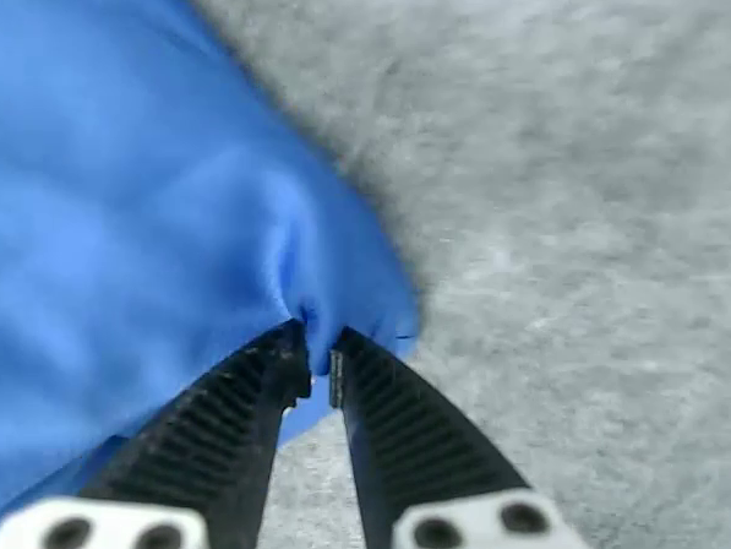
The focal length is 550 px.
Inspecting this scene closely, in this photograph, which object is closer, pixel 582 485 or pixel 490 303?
pixel 490 303

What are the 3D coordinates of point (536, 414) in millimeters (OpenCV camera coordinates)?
(59, 48, 195)

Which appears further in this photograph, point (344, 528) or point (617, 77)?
point (344, 528)

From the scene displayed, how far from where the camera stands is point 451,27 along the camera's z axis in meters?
0.12

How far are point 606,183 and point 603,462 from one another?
0.11 metres

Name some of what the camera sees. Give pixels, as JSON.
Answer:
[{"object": "blue shirt", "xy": [125, 223]}]

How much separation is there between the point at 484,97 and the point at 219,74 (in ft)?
0.21

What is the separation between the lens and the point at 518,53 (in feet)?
0.42

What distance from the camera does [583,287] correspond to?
0.17 meters

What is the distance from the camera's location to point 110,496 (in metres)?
0.08

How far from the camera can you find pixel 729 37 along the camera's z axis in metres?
0.13

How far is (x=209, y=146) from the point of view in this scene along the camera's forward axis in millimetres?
135

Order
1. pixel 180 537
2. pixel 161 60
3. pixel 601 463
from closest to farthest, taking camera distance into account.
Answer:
pixel 180 537
pixel 161 60
pixel 601 463

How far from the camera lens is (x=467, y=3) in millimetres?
123

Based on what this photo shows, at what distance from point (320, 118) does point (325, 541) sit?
18.2 centimetres

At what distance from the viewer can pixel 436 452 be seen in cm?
9.1

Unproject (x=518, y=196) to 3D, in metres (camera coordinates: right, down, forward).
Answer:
(0.040, -0.021, 0.148)

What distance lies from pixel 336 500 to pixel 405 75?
0.546 ft
